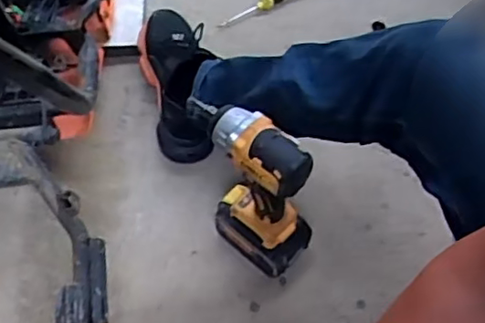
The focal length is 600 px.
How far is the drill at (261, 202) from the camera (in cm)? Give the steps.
Opposite edges: (264, 114), (264, 273)
True span: about 20.2 cm
Span in pixels = 273 - 114 = 159 px
Depth = focal length * true span / span in pixels = 600 * 20.2 / 159 = 76.2 cm
